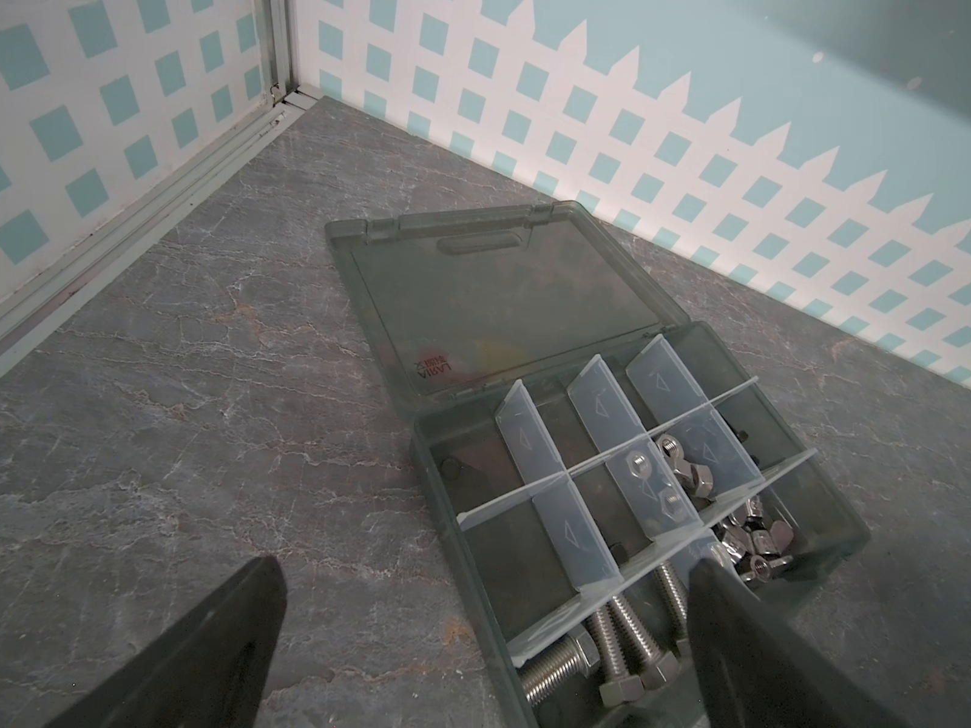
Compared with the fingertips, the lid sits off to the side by two centimetres to the right.
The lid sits thirty-nine centimetres from the camera.
